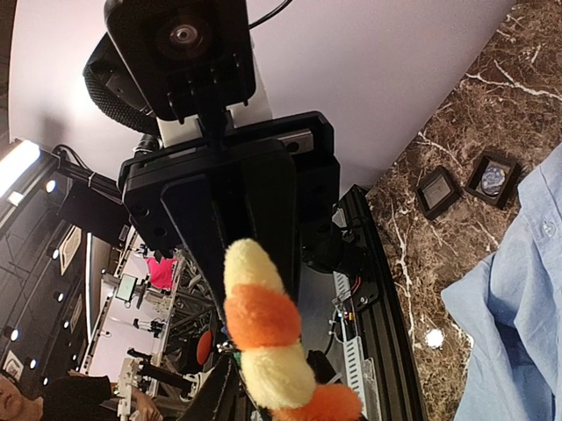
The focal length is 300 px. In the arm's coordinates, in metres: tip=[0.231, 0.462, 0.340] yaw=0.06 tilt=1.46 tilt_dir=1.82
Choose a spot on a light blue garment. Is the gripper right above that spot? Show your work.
Light blue garment: pixel (506, 303)
Going straight down, the gripper lands at: (534, 384)
Gap right in the picture ≈ 0.024 m, after correcting for the viewing angle (in raw pixels, the point is left of the landing spot)
Gap up in the picture ≈ 0.078 m
Picture right, in the arm's axes = (cos(yaw), sin(yaw)) = (cos(0.06), sin(0.06)) = (0.998, 0.060)
Picture up, in the arm's axes = (-sin(yaw), cos(yaw)) = (-0.060, 0.998)
Move = gap right · picture right + gap up · picture up = 0.024 · (0.998, 0.060) + 0.078 · (-0.060, 0.998) = (0.019, 0.079) m
New position = tip + move = (0.231, 0.462) + (0.019, 0.079) = (0.250, 0.541) m
Distance to move = √(0.019² + 0.079²) = 0.081 m
Lined up (within 0.02 m)? 0.081 ≥ 0.02, so no
